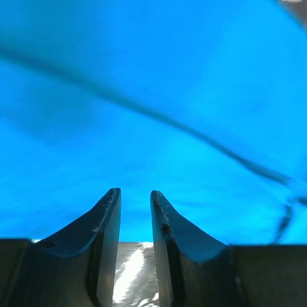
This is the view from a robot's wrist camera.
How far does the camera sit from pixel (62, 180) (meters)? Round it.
0.19 meters
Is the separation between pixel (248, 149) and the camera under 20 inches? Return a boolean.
True
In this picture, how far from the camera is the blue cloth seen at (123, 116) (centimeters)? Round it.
18 centimeters
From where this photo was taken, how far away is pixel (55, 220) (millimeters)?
200 millimeters
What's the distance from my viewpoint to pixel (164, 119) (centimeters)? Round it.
20 centimeters
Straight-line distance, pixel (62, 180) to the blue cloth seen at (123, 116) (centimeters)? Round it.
6 centimeters
